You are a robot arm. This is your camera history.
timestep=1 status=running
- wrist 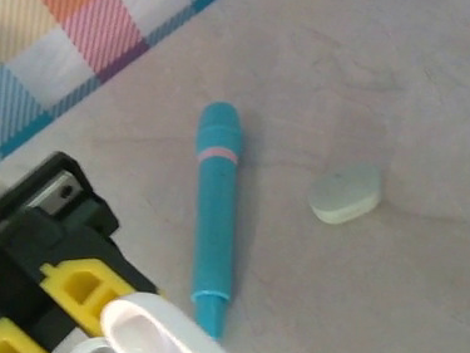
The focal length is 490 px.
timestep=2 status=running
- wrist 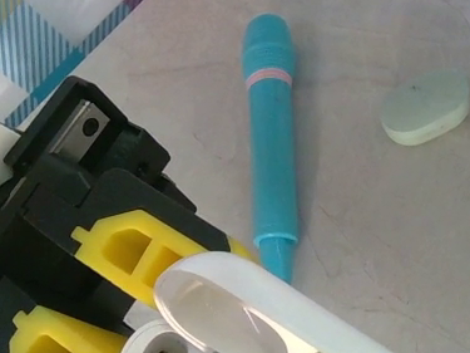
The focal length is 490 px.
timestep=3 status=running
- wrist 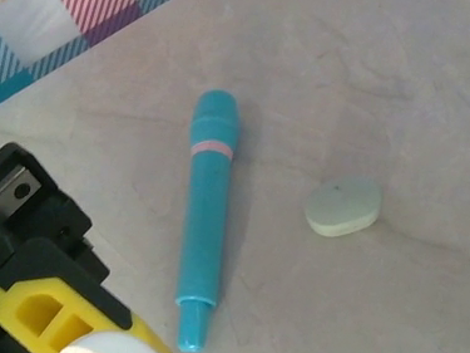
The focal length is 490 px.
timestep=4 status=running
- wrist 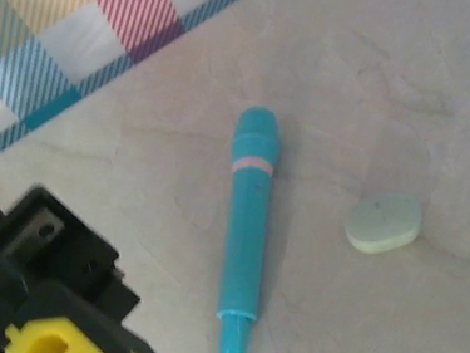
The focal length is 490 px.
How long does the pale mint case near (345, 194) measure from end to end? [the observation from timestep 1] Approximately 58mm.
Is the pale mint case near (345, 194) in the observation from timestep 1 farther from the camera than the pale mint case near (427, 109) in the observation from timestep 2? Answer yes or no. Yes.
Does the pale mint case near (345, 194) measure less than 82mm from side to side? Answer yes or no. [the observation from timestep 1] Yes.
